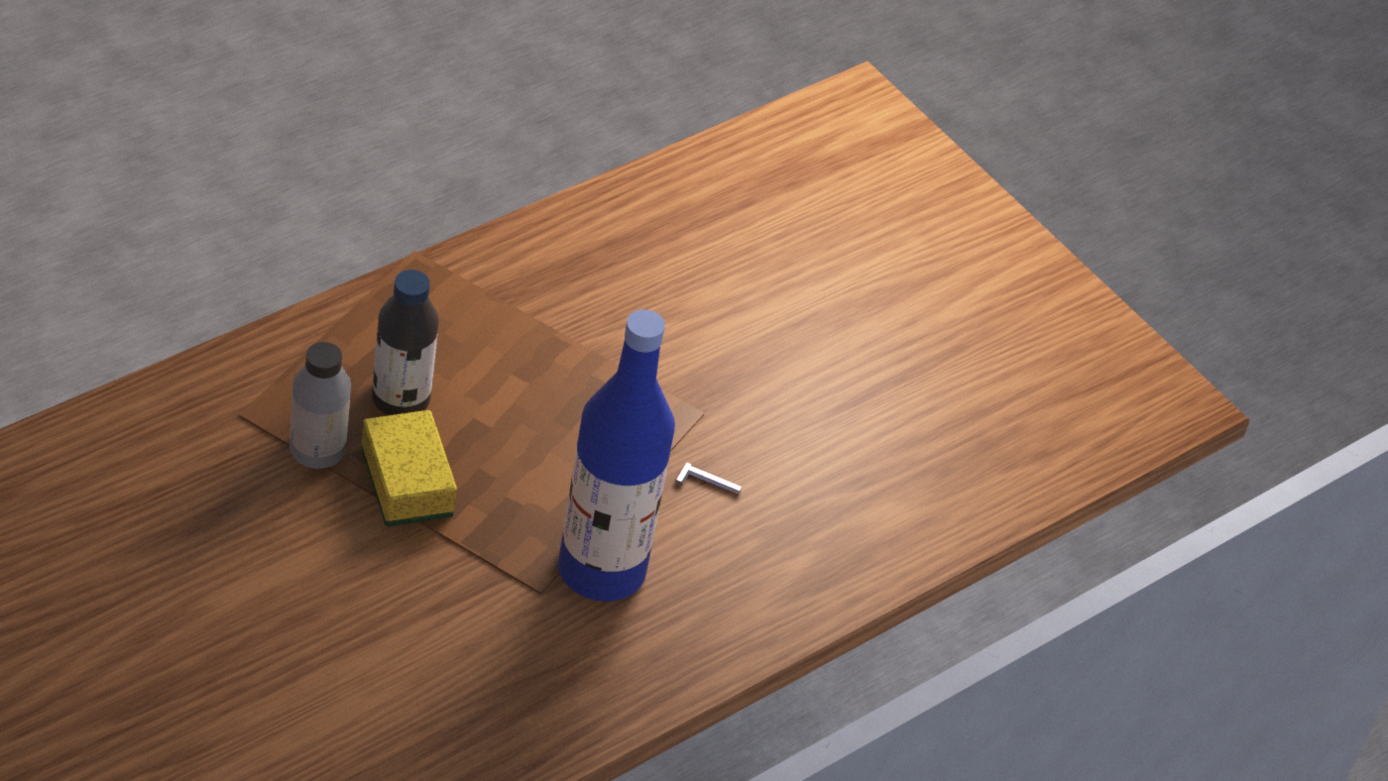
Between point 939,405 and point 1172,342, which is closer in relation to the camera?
point 939,405

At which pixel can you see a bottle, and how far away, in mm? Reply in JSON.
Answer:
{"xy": [619, 472], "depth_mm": 2513}

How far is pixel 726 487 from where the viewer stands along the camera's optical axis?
8.975 ft

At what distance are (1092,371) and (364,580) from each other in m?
0.726

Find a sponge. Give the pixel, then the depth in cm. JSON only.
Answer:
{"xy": [408, 468], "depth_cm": 265.4}

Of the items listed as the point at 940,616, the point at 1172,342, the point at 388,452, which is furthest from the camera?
the point at 1172,342

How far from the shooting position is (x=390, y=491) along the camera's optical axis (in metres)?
2.635

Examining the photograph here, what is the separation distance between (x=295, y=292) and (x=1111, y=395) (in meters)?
1.243

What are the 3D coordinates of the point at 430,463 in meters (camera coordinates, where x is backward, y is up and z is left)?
(-2.661, -0.062, 0.224)

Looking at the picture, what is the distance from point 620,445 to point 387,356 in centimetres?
29.4

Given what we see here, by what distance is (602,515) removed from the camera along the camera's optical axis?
2555 mm

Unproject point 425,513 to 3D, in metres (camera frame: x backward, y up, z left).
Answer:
(-2.659, -0.105, 0.228)

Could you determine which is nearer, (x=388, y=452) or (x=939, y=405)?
(x=388, y=452)

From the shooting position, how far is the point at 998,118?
415.3 centimetres

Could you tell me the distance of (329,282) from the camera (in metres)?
3.784

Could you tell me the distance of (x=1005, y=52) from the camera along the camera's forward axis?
424.7 centimetres

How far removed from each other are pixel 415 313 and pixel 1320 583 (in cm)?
78.9

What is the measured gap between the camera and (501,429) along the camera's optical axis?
2.749 meters

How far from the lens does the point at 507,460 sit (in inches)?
107.31
